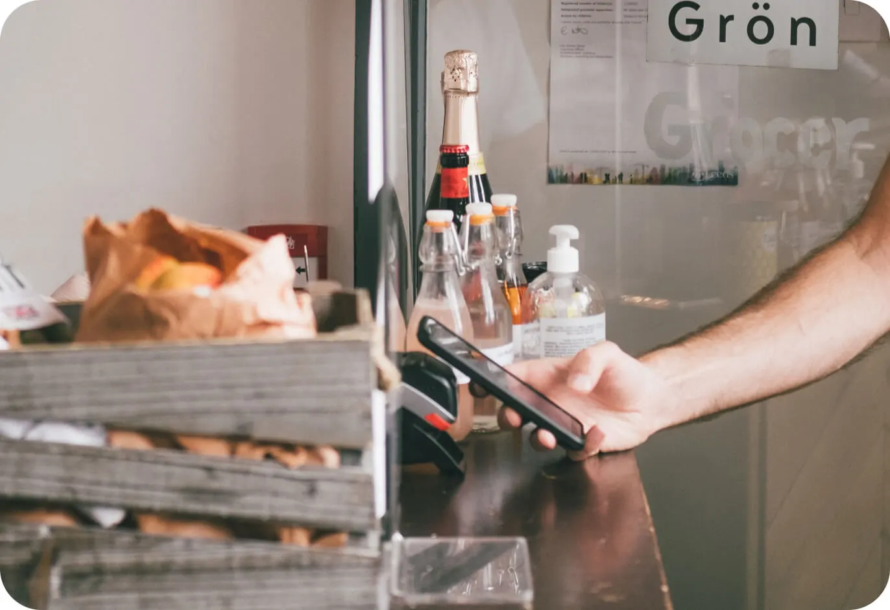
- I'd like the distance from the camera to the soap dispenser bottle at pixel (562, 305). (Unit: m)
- 1.45 metres or so.
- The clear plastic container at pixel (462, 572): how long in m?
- Somewhere around 0.12 metres.
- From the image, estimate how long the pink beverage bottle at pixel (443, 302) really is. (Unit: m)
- Roughly 0.26 metres.
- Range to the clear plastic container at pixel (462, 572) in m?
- Maybe 1.07 metres.
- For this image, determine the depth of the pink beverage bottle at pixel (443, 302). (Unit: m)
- Depth: 1.37 metres.
